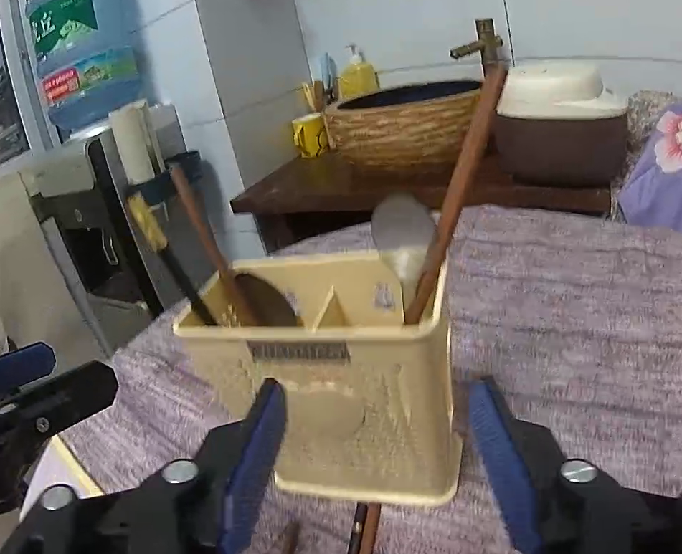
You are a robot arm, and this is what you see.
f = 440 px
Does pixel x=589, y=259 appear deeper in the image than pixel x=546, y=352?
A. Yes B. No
A
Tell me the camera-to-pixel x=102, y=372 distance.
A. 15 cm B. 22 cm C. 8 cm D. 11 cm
A
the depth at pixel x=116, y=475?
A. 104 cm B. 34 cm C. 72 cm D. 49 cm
B
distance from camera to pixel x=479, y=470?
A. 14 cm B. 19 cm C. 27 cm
C
